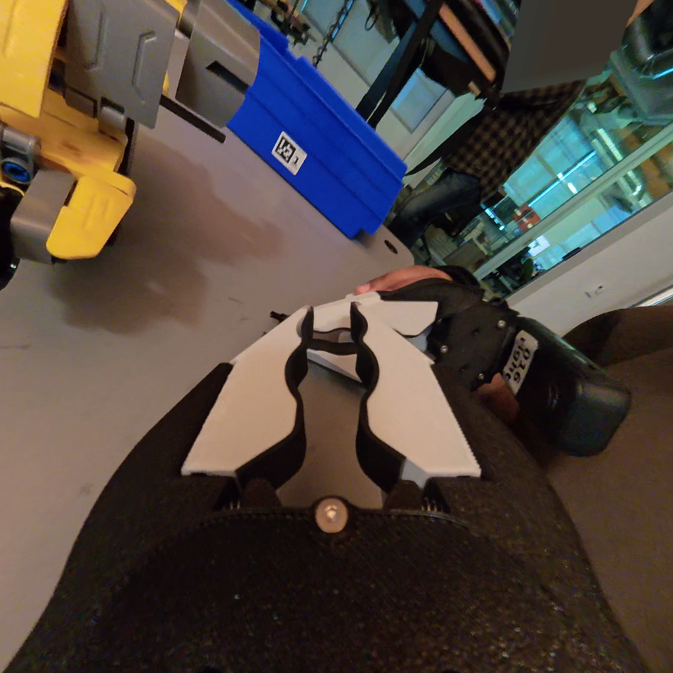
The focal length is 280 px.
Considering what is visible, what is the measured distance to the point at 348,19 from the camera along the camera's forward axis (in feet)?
16.07

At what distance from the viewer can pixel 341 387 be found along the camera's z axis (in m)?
0.23

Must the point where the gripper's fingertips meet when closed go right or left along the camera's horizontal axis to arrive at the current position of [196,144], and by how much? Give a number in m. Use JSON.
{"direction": "left", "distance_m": 0.147}

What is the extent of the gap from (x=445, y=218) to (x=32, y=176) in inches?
145.89

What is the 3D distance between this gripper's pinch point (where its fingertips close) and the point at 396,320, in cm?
5.6

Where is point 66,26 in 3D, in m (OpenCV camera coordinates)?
(-0.080, -0.091, 0.083)

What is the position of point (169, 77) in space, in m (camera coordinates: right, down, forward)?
(-0.072, -0.111, 0.121)

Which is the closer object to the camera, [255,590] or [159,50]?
[255,590]

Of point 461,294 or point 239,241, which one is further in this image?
point 239,241

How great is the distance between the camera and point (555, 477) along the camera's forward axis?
0.21m

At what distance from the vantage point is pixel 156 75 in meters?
0.09

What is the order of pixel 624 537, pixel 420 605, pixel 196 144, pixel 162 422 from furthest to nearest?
pixel 196 144 > pixel 624 537 > pixel 162 422 > pixel 420 605

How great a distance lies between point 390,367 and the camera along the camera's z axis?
9.4 centimetres

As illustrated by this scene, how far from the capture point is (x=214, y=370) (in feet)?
0.30

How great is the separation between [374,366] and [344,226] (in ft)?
1.15

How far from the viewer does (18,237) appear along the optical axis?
0.08 m

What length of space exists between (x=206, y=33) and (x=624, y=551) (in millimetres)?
316

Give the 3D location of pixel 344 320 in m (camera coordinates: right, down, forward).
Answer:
(0.005, -0.010, 0.185)

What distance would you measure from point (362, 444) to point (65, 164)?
0.13 m

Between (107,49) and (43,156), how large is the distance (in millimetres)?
39

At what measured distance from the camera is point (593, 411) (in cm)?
13.0

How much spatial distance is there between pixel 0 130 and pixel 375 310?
0.17 m

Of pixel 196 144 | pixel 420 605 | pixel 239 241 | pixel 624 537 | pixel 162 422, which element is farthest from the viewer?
pixel 196 144

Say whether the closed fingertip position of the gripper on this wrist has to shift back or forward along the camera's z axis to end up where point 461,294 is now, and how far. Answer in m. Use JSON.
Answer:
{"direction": "forward", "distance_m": 0.037}

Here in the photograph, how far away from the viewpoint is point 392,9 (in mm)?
1363

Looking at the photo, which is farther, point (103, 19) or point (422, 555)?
point (103, 19)

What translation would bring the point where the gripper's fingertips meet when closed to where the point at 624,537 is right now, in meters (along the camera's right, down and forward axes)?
(0.163, 0.129, 0.008)
